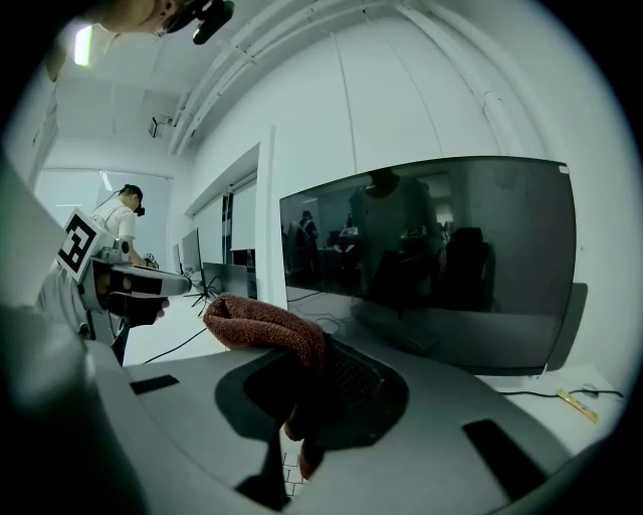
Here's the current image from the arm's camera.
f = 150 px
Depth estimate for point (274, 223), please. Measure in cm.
74.6
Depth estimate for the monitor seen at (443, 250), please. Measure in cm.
18.7
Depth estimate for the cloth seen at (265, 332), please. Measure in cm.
8.0
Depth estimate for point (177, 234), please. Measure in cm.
193.4
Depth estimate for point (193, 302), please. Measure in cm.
84.1
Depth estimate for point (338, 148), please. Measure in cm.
53.8
